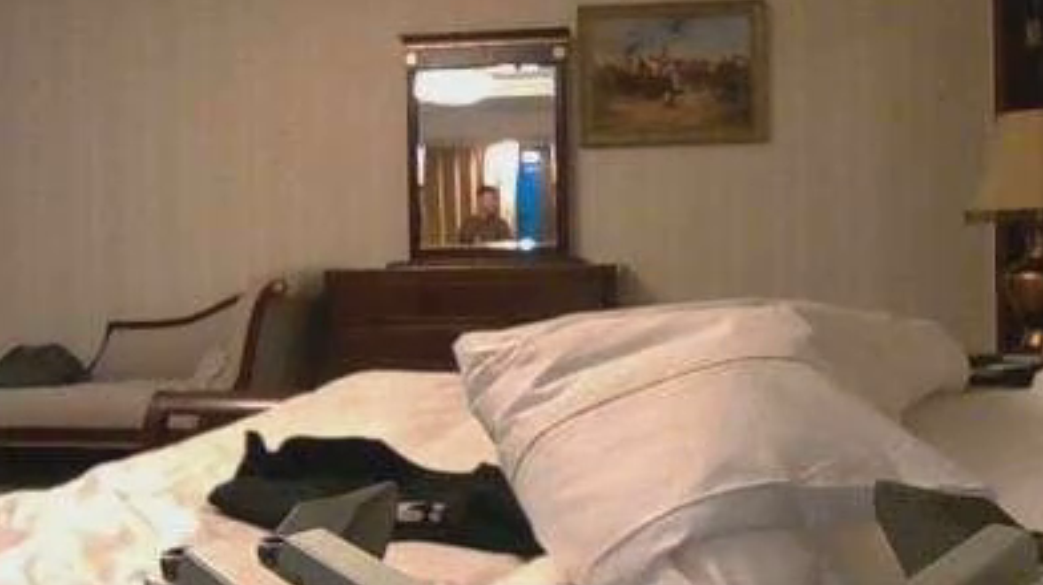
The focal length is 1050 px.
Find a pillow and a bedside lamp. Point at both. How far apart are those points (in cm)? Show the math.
Pillow: at (669, 437), depth ~ 99.5 cm
Bedside lamp: at (1041, 171), depth ~ 289.8 cm
Difference in the image plane ~ 127.1 cm
Depth difference = 289.8 - 99.5 = 190.3 cm
Total distance = sqrt(difference in the image plane**2 + depth difference**2) = sqrt(127.1**2 + 190.3**2) = 228.8 cm
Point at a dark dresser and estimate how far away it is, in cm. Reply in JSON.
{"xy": [392, 317], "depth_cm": 401.9}
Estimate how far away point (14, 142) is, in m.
4.614
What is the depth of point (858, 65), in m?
4.279
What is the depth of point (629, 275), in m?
4.380
